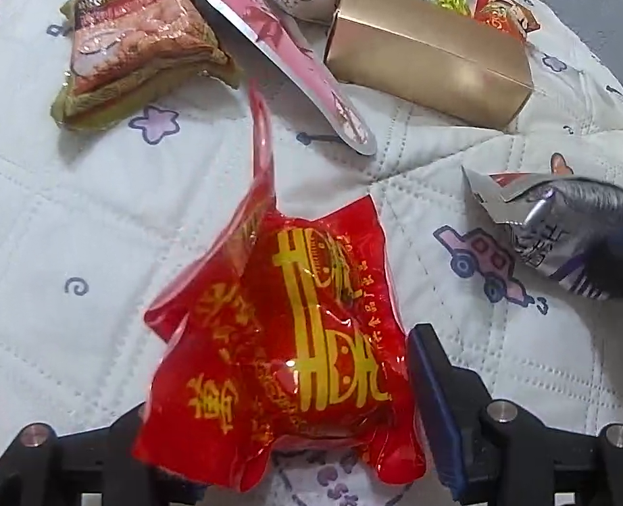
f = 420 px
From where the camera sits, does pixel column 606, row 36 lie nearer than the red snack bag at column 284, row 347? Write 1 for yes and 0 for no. 0
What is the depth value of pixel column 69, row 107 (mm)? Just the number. 133
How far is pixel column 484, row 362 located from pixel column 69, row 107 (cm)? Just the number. 18.4
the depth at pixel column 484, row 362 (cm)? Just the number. 14.1
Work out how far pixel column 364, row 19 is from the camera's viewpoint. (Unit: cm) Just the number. 16.0
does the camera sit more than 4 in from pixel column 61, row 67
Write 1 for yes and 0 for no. 1
